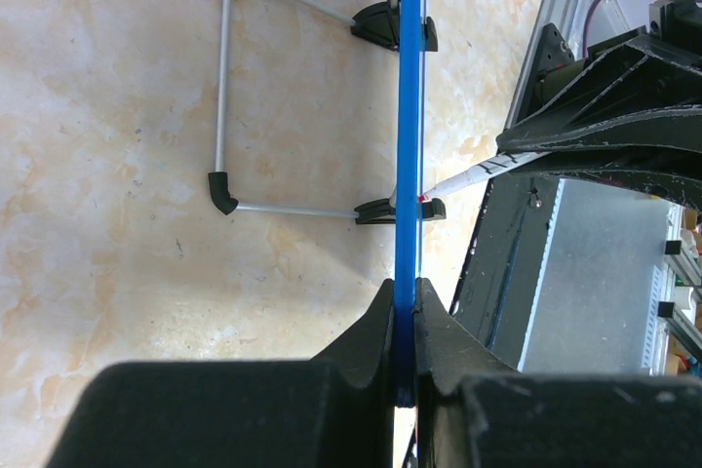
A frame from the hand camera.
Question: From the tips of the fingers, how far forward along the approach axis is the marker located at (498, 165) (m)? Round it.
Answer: Around 0.09 meters

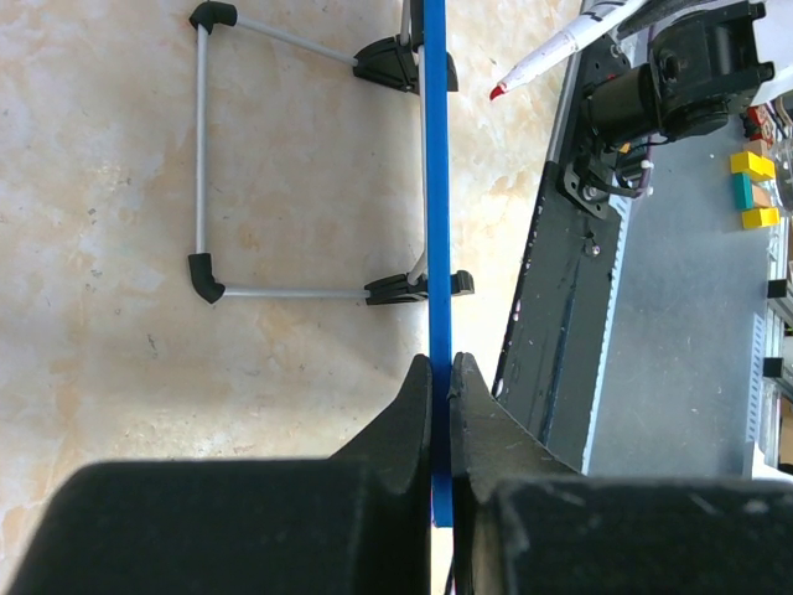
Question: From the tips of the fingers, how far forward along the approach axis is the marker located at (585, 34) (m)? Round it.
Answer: Around 0.11 meters

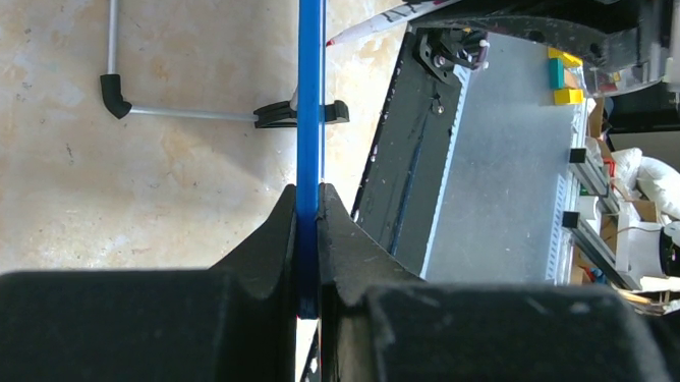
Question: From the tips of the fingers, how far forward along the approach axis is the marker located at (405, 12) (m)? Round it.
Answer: Around 0.15 meters

